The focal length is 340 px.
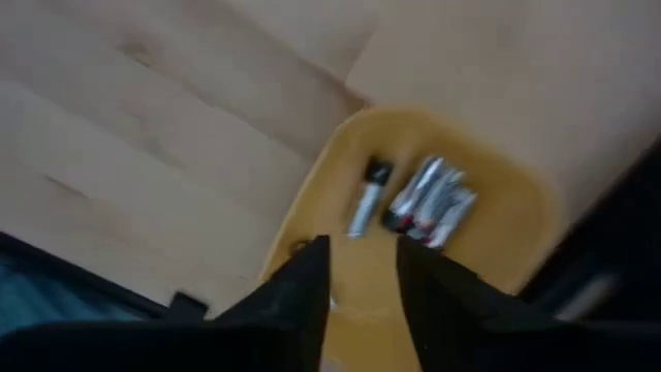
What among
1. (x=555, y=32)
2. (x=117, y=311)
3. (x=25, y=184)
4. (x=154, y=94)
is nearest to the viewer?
(x=555, y=32)

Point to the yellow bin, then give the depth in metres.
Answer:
[516,222], 0.163 metres

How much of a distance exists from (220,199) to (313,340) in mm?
163

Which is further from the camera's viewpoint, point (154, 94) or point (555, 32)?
point (154, 94)

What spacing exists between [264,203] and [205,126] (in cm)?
5.7

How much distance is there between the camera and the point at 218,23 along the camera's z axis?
17.0 cm

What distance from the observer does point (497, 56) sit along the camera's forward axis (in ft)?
0.549

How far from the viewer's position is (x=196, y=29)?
172 millimetres

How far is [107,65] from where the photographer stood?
0.594 ft

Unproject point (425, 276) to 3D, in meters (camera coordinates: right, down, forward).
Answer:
(0.021, 0.021, 0.079)

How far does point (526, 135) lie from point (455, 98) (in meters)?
0.045

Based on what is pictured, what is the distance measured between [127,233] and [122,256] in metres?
0.021

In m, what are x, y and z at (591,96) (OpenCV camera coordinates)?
(0.133, -0.047, 0.171)

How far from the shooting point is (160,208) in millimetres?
214

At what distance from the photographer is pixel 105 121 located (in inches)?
7.62

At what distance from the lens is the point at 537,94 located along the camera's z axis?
0.173m

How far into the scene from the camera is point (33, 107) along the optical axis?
0.193 m

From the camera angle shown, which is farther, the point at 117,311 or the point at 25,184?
the point at 117,311
